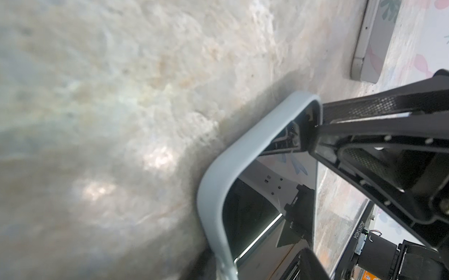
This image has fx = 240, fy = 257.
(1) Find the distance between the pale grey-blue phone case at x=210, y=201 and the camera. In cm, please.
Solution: 7.9 cm.
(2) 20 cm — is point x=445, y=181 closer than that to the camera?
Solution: Yes.
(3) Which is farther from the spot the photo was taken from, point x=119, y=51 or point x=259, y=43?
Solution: Point x=259, y=43.
